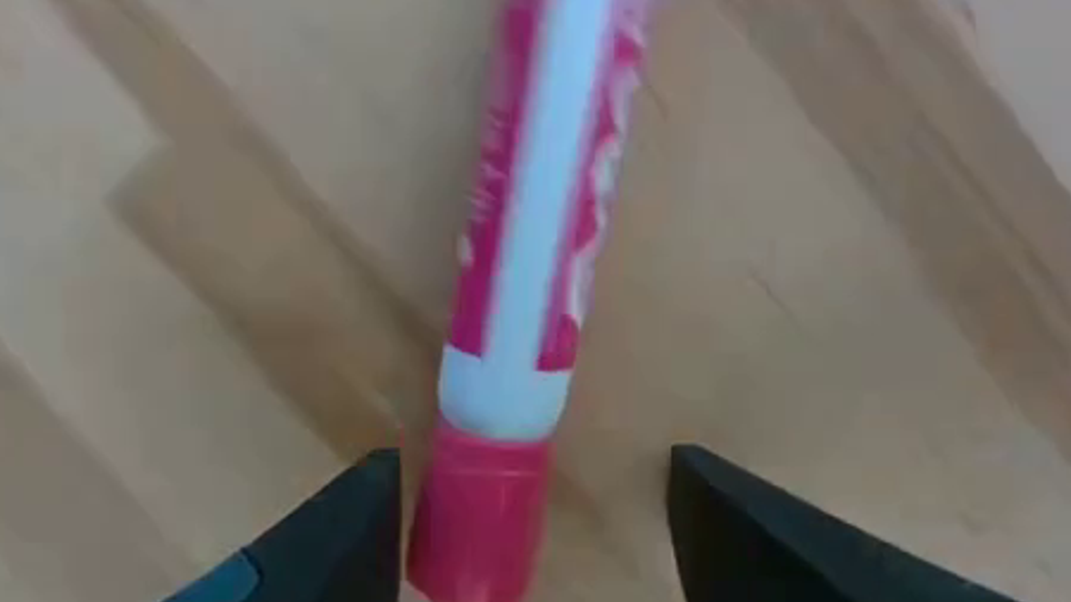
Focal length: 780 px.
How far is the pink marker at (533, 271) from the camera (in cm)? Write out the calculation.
Real span ≈ 1.7 cm
Opposite edges: (459, 257), (592, 283)
Span in pixels = √((592 - 459)² + (283 - 257)²) = 136 px
Depth = focal length × real span / span in pixels = 780 × 1.7 / 136 = 9.8 cm
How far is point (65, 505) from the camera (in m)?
0.127
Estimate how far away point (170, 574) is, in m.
0.127
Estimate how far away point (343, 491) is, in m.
0.090
